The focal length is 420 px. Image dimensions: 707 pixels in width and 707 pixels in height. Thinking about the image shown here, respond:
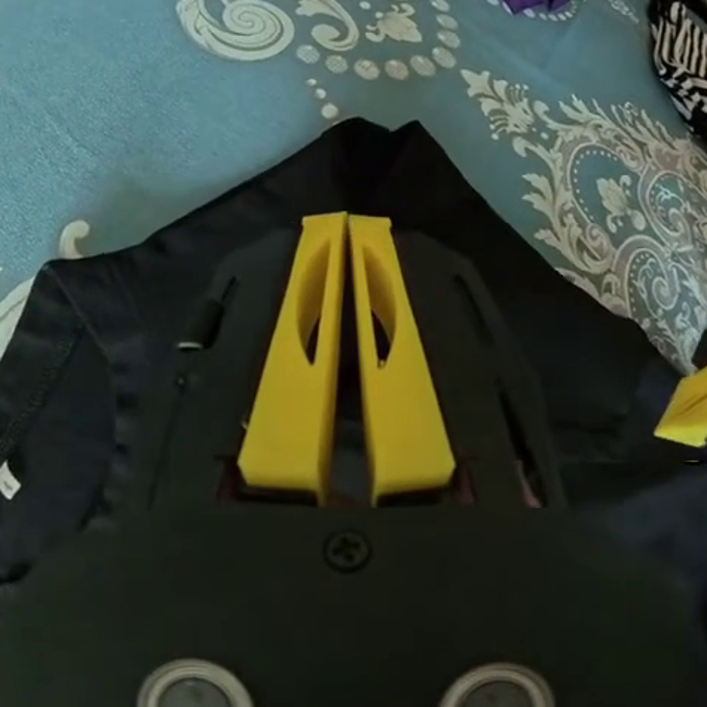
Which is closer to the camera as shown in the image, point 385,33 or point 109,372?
point 109,372

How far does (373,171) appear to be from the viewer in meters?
0.259

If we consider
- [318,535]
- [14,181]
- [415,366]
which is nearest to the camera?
[318,535]

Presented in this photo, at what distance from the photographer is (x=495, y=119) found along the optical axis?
0.992 feet

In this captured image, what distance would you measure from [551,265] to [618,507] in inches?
8.25

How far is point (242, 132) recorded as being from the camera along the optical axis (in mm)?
250

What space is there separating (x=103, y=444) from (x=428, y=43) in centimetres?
39.6

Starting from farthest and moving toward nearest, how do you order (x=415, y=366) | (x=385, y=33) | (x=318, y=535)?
(x=385, y=33) > (x=415, y=366) > (x=318, y=535)

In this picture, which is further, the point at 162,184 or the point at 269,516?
the point at 162,184

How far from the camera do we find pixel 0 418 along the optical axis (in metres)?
0.199

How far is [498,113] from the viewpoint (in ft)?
0.997

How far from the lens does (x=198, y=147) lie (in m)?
0.241

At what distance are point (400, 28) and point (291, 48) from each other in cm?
10.7

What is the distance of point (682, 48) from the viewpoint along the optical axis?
1.219 feet

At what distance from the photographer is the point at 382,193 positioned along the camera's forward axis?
10.27 inches

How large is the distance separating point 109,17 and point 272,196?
0.707 feet

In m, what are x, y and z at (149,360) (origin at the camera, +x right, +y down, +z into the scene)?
(-0.117, 0.009, 0.226)

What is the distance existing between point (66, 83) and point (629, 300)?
0.496 meters

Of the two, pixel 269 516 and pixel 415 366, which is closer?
pixel 269 516

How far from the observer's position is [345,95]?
27.0 cm

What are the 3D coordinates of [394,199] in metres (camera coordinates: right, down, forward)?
(0.028, -0.101, 0.263)

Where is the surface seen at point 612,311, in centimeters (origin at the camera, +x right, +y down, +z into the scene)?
(22.4, -2.5, 32.2)

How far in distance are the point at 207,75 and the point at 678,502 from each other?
537 mm
